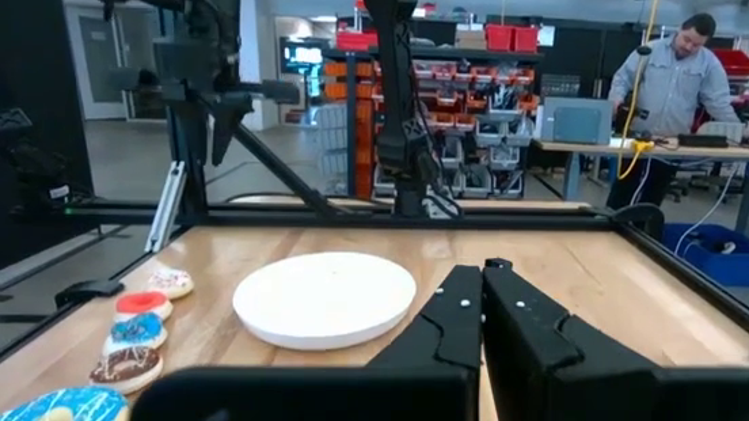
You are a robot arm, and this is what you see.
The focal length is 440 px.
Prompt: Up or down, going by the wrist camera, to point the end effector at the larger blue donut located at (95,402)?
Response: Down.

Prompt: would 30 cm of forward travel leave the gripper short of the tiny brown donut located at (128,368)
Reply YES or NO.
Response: NO.

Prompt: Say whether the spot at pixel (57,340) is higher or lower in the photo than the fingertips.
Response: Lower.

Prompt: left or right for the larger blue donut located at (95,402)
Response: Left.

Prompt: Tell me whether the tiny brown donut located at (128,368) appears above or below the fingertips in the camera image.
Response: Below.

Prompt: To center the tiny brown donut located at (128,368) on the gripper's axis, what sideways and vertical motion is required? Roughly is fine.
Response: Left: 26 cm and down: 20 cm.

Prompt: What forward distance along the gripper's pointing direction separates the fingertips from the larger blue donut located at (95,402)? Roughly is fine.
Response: Approximately 13 cm.

